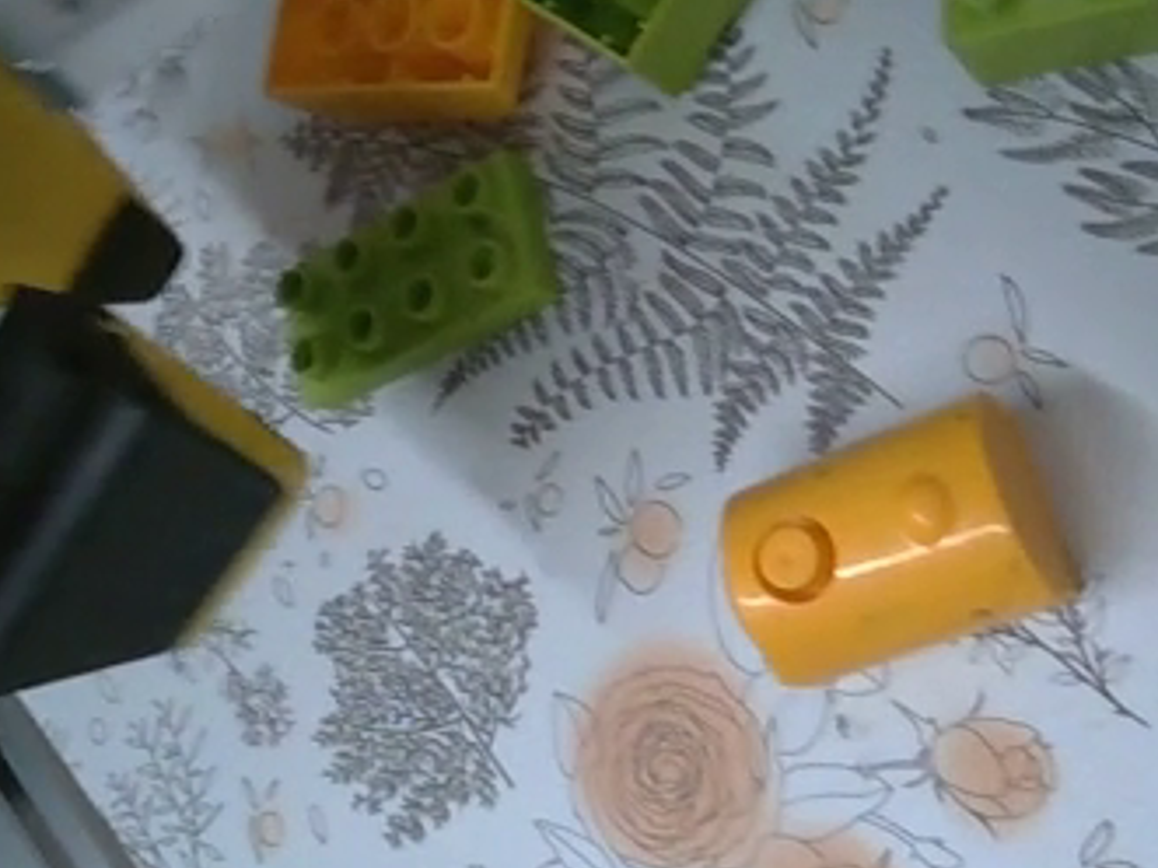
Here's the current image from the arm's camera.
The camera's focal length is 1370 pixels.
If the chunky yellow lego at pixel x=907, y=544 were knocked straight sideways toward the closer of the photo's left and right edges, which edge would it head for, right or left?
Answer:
right
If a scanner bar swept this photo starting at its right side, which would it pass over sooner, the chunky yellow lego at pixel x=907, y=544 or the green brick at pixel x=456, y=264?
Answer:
the chunky yellow lego
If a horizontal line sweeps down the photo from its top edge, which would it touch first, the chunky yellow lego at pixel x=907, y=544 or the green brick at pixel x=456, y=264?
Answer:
the green brick
